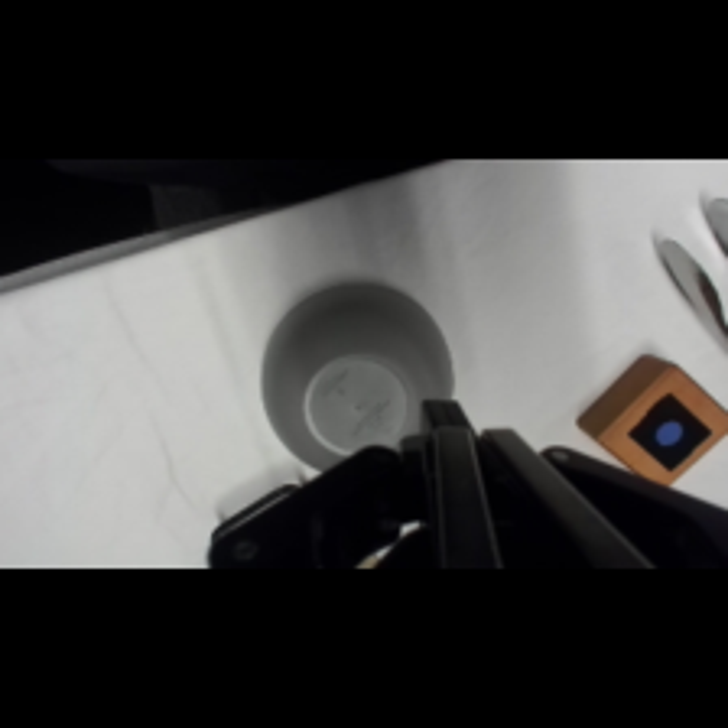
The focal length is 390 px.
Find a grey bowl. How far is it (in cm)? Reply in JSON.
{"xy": [355, 381], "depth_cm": 29.5}
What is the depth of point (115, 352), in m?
0.348
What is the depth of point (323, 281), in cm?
33.7
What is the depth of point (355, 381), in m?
0.295
